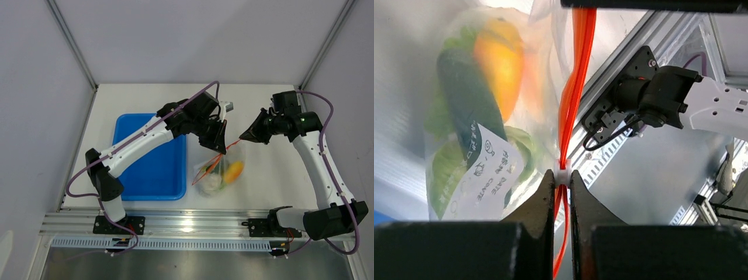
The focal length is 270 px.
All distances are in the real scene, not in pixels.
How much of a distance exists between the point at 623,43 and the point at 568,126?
39.0 centimetres

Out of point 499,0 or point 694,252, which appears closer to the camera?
point 694,252

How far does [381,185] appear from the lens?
1.078ft

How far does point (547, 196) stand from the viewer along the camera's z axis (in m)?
0.104

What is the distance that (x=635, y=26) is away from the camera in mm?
480

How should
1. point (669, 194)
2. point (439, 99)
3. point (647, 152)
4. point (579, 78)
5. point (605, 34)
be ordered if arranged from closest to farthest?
1. point (579, 78)
2. point (439, 99)
3. point (605, 34)
4. point (647, 152)
5. point (669, 194)

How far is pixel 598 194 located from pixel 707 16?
461 mm

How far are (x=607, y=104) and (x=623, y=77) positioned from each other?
0.058 m

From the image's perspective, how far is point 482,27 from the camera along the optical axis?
331 mm

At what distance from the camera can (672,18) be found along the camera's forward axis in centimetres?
52.2

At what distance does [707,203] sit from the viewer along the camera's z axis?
2.474ft

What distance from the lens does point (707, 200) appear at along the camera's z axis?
74.9 cm

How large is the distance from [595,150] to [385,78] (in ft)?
1.120

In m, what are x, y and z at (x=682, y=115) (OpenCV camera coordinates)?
(0.164, -0.033, 0.353)

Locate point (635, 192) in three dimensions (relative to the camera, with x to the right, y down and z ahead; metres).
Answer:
(0.169, 0.120, 0.596)

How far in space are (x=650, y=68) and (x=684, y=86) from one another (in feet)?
0.532

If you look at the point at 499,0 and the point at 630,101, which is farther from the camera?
the point at 630,101

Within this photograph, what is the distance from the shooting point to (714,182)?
0.794 m

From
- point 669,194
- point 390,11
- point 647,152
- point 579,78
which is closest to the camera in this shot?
point 579,78

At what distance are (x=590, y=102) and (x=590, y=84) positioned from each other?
1.23 inches

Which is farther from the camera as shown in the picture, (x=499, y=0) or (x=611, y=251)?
(x=499, y=0)

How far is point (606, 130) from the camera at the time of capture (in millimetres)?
488

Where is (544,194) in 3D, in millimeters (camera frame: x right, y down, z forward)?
(-7, 22, 106)
